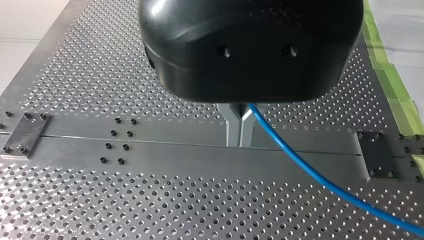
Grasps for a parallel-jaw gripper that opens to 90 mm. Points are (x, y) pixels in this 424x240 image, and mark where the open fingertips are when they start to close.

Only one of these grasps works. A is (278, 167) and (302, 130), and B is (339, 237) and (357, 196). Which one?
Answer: B

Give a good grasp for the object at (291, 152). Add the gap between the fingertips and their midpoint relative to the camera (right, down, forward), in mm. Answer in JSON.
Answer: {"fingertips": [[326, 223], [342, 181]], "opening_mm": 48, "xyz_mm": [108, 65, 274]}

